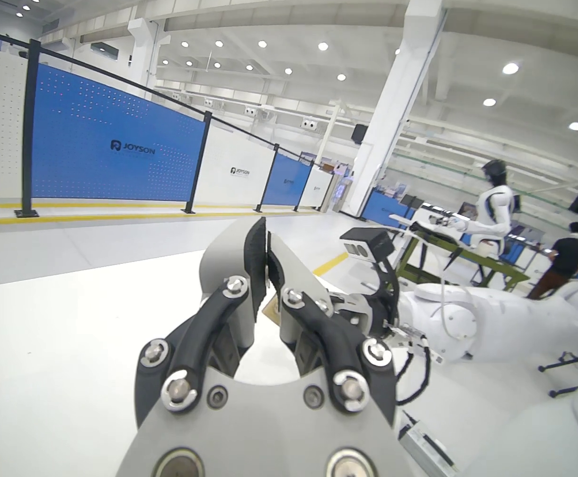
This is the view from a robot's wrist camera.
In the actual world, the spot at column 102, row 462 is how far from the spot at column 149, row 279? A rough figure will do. roughly 0.33 m
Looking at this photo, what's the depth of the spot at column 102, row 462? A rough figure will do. roughly 0.19 m
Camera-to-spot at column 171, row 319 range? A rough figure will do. roughly 0.39 m
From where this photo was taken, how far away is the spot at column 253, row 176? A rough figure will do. roughly 3.44 m
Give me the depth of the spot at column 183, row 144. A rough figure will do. roughly 2.28 m
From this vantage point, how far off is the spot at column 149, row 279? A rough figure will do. roughly 0.46 m
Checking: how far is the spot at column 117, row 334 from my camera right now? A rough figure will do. roughly 0.32 m
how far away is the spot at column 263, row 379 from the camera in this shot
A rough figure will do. roughly 0.35 m
